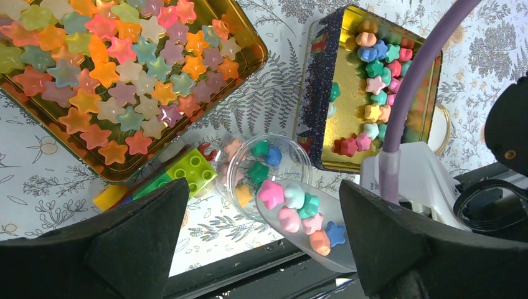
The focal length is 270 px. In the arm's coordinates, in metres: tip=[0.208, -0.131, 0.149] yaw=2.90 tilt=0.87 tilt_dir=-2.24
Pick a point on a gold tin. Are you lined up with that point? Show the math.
Gold tin: at (43, 108)
Where the gripper would land if it went straight down: (208, 160)
Offset right in the picture ≈ -0.128 m
Offset up in the picture ≈ 0.047 m
Picture right, in the arm's axes = (cos(yaw), sin(yaw)) = (cos(2.90), sin(2.90)) = (-0.971, 0.239)
Picture up, in the arm's axes = (-sin(yaw), cos(yaw)) = (-0.239, -0.971)
Move = offset right × picture right + offset up × picture up = -0.128 × (-0.971, 0.239) + 0.047 × (-0.239, -0.971) = (0.113, -0.076) m
Target = tip + move = (0.208, -0.131) + (0.113, -0.076) = (0.321, -0.207) m
Distance to move = √(0.113² + (-0.076)²) = 0.136 m
Lined up (within 0.02 m)? 0.136 ≥ 0.02, so no
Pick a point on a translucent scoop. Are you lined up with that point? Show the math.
Translucent scoop: at (338, 261)
Where the gripper would land if it went straight down: (208, 160)
Offset right in the picture ≈ 0.090 m
Offset up in the picture ≈ -0.083 m
Picture right, in the arm's axes = (cos(yaw), sin(yaw)) = (cos(2.90), sin(2.90)) = (-0.971, 0.239)
Picture up, in the arm's axes = (-sin(yaw), cos(yaw)) = (-0.239, -0.971)
Move = offset right × picture right + offset up × picture up = 0.090 × (-0.971, 0.239) + (-0.083) × (-0.239, -0.971) = (-0.068, 0.102) m
Target = tip + move = (0.208, -0.131) + (-0.068, 0.102) = (0.140, -0.029) m
Distance to move = √((-0.068)² + 0.102²) = 0.123 m
Lined up (within 0.02 m)? 0.123 ≥ 0.02, so no
